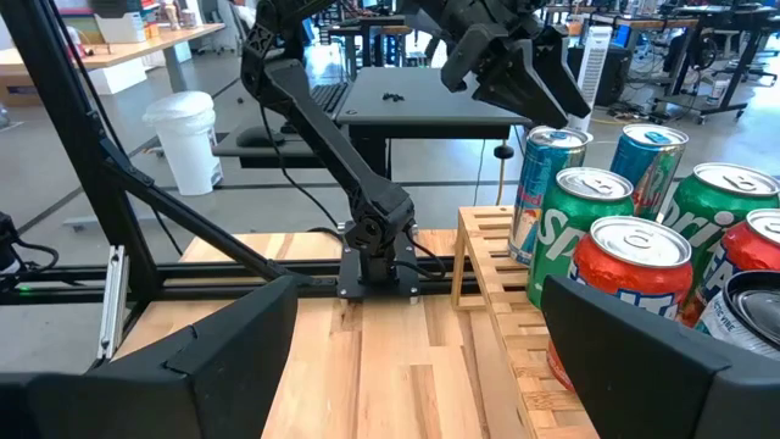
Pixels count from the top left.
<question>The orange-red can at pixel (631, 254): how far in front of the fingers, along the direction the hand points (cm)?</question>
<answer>Looks like 10.6 cm.</answer>
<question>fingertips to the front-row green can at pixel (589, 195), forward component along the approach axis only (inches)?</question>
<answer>About 6.8 in along the axis.</answer>
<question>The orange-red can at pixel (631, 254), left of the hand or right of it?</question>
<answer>Right for the orange-red can at pixel (631, 254).</answer>
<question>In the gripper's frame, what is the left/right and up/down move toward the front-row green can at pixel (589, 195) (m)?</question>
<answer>Move the gripper 0.134 m right and 0.025 m down.</answer>
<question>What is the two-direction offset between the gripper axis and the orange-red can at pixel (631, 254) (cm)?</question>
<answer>The alignment correction needed for the orange-red can at pixel (631, 254) in the gripper's own frame is 12.9 cm right and 4.0 cm down.</answer>
